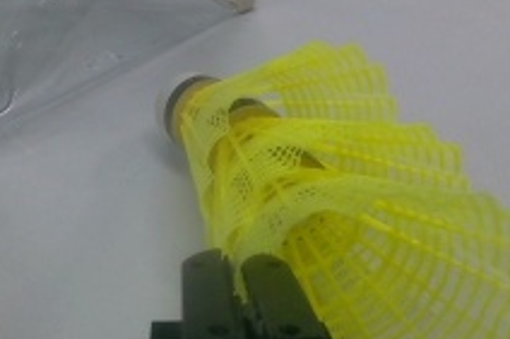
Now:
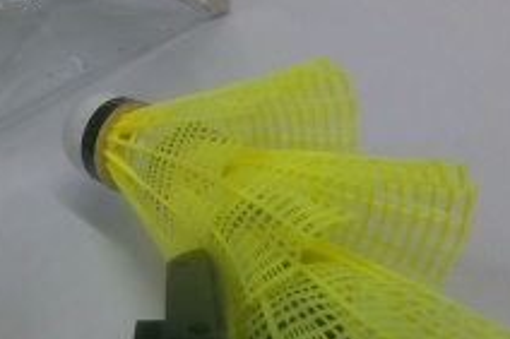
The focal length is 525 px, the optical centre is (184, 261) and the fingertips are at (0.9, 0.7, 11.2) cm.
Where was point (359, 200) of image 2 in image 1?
[374, 161]
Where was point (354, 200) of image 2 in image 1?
[371, 161]
